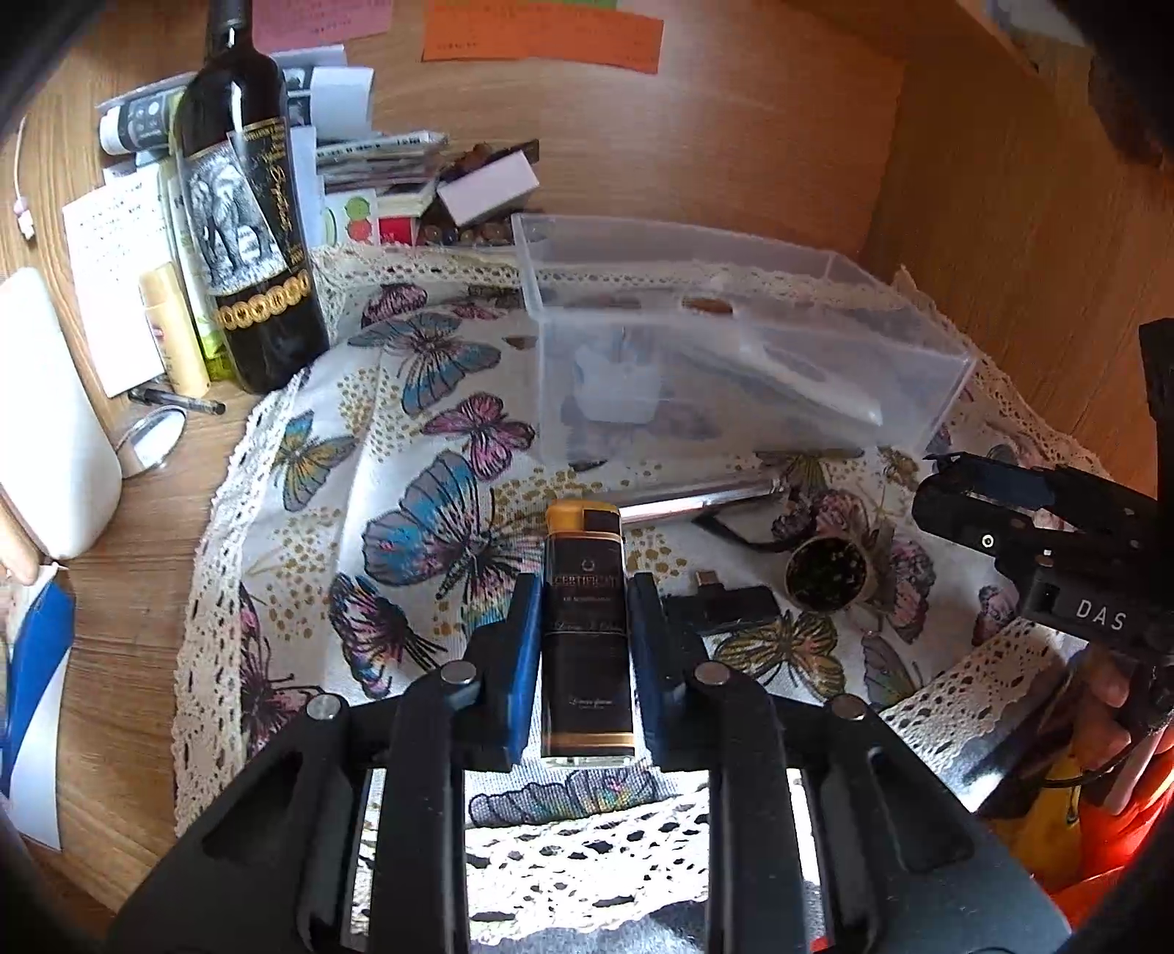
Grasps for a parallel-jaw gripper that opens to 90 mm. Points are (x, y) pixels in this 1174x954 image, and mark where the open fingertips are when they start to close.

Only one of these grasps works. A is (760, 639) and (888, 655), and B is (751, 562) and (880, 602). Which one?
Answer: B

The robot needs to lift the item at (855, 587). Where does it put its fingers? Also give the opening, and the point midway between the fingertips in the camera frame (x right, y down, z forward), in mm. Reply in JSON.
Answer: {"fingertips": [[749, 540], [886, 613]], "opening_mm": 66, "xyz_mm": [91, 40, 154]}

